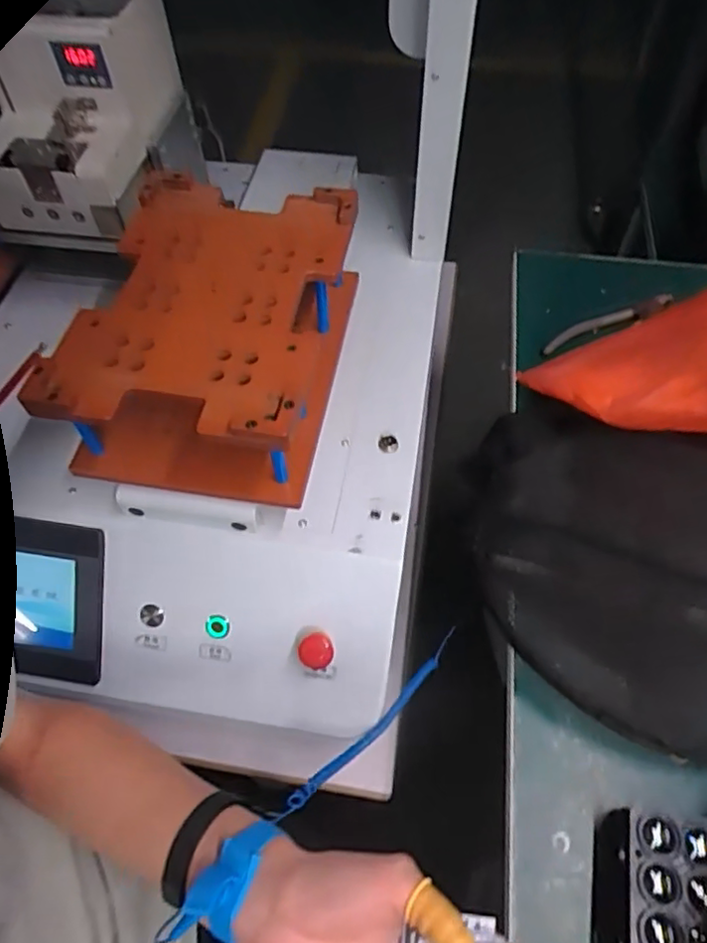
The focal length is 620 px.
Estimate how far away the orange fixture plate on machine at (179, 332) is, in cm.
52.4
